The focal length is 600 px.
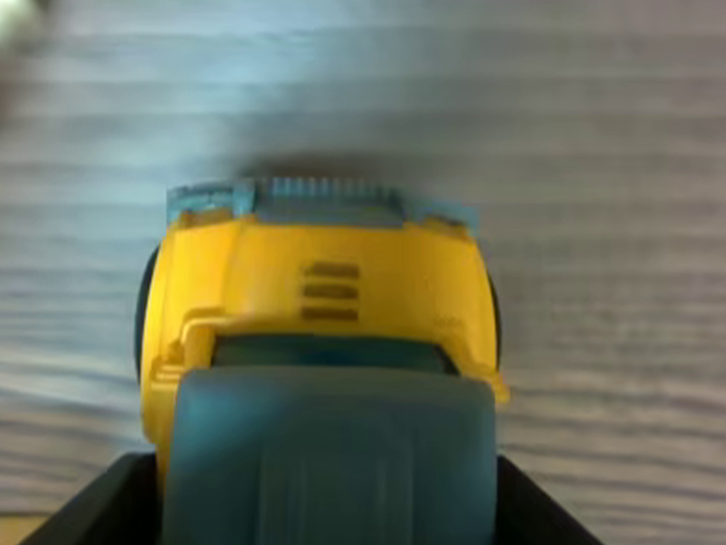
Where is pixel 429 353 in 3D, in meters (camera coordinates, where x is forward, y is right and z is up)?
(0.086, 0.009, -0.011)

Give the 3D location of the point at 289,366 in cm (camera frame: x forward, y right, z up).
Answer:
(7.7, -1.0, -1.2)

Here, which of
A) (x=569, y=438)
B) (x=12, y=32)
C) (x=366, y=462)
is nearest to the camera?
(x=366, y=462)

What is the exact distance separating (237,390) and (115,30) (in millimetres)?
108

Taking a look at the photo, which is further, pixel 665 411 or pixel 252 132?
pixel 665 411

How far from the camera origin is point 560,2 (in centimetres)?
15.2

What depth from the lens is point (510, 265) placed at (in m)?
0.165

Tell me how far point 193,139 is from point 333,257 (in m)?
0.079

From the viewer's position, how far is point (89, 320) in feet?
0.505

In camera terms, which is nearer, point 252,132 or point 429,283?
point 429,283

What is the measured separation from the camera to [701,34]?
0.158 meters

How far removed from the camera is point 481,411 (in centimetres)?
7.7

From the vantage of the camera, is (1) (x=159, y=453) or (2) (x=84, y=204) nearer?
(1) (x=159, y=453)

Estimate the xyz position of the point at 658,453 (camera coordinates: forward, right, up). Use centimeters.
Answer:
(18.4, 8.7, -5.3)

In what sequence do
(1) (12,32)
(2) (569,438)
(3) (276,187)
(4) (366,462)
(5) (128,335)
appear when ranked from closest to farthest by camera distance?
1. (4) (366,462)
2. (3) (276,187)
3. (1) (12,32)
4. (5) (128,335)
5. (2) (569,438)

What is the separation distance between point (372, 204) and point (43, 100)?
98 mm

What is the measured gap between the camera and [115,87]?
142 millimetres

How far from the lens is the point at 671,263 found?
17.1 cm

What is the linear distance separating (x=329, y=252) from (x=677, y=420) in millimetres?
144

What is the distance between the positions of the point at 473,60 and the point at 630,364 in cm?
9.6

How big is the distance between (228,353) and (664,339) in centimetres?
13.9

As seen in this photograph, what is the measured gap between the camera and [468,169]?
0.158 meters

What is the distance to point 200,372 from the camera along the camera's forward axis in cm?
7.6
